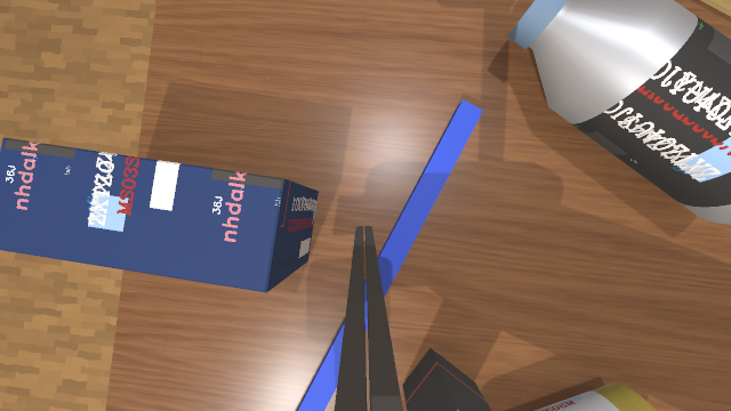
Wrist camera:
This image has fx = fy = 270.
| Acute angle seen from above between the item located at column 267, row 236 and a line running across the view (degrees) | 8 |
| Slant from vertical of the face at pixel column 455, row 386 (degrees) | 0 |
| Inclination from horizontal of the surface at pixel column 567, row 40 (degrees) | 54 |
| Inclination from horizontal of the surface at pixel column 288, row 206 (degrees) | 90 |
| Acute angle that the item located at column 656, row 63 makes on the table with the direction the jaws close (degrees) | 39 |
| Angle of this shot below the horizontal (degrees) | 88 |
